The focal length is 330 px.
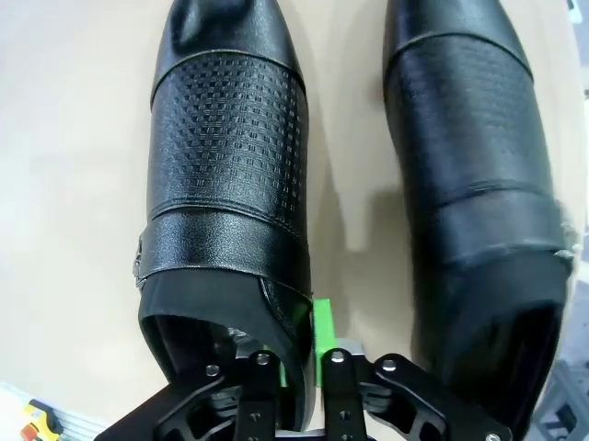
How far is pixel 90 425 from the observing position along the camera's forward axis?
50.8 cm

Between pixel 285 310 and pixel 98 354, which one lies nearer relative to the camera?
pixel 285 310

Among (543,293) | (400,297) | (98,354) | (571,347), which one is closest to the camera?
(543,293)

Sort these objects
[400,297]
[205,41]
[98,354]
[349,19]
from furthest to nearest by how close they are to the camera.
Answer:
[98,354], [400,297], [349,19], [205,41]

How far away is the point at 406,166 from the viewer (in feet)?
0.454

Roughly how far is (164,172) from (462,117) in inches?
4.62

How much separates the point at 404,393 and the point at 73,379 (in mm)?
340

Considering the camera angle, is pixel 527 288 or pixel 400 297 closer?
pixel 527 288

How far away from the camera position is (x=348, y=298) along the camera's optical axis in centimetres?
20.1

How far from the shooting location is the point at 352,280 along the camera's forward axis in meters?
0.198

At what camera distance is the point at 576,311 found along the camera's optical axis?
3.400ft

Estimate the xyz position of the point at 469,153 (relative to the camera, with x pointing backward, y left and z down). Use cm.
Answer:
(-11.1, -6.5, -2.7)

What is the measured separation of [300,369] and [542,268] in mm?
91

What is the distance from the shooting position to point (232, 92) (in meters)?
0.122

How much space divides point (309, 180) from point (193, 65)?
8.9 centimetres

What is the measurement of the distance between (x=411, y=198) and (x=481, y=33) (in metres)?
0.082

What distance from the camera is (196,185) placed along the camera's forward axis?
116 millimetres

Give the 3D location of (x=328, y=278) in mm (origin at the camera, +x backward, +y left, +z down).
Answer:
(-199, -21, 31)

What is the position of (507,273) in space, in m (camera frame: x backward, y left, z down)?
(-0.088, -0.066, 0.014)

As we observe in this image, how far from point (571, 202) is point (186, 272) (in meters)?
0.227

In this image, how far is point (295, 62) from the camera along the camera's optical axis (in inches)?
5.46

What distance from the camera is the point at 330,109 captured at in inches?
6.82

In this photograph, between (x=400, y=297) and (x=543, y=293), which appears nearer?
(x=543, y=293)
